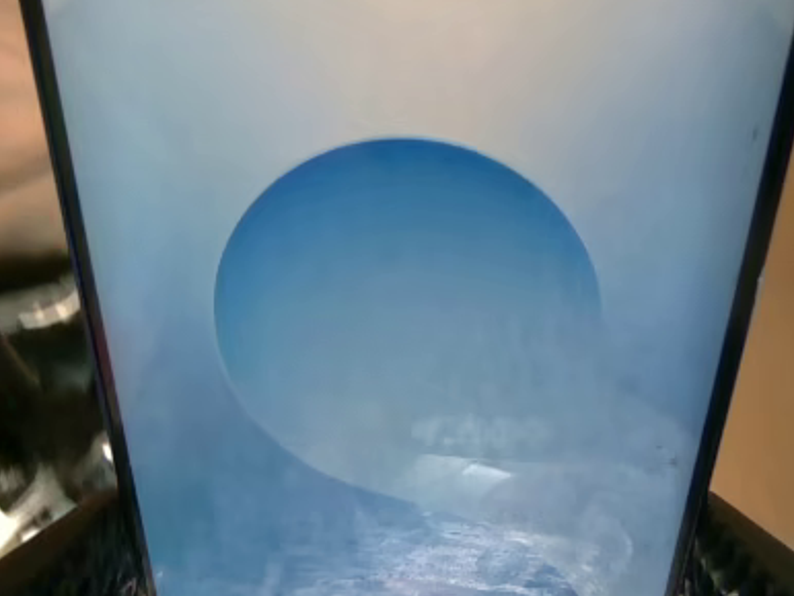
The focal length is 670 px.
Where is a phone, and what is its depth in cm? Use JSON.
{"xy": [422, 128], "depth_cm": 7.0}
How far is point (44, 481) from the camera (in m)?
0.437
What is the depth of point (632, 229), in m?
0.075
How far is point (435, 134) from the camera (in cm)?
7.0
